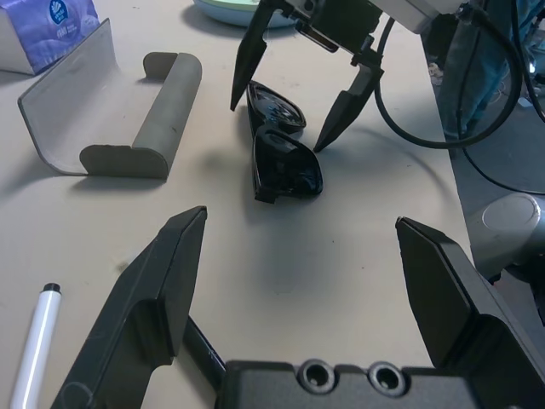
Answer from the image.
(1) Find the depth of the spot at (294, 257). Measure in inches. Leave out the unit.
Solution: 8.2
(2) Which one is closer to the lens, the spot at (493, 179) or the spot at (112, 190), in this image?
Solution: spot at (112, 190)
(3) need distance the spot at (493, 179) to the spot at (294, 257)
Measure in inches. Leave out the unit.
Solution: 60.9
